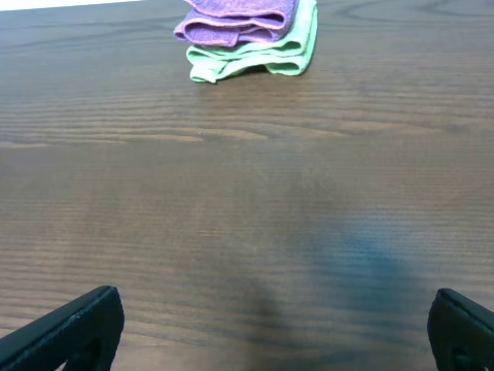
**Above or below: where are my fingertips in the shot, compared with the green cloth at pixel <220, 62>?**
Below.

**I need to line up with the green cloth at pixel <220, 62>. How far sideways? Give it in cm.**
5.6 cm to the left.

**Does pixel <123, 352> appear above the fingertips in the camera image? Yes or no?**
No.

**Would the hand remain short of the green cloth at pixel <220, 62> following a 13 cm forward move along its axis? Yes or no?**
yes

